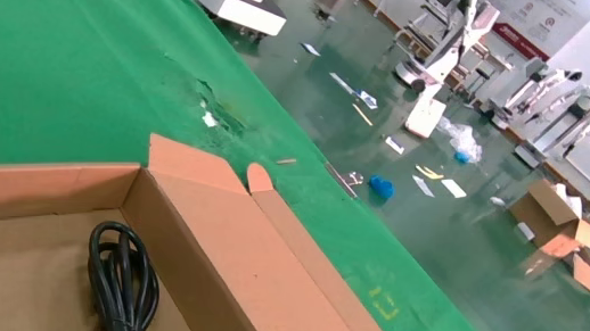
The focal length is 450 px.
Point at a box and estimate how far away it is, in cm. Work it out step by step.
Location: (562, 232)
Opposite edges: (524, 197), (578, 247)
Span in pixels = √((578 − 524)² + (247 − 197)²) = 74 px
Physical span ≈ 59.3 cm
Distance from the camera = focal length × physical span / span in pixels = 450 × 59.3 / 74 = 360.6 cm
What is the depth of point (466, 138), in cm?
484.4
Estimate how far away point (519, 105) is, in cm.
630.5
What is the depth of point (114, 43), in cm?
59.0
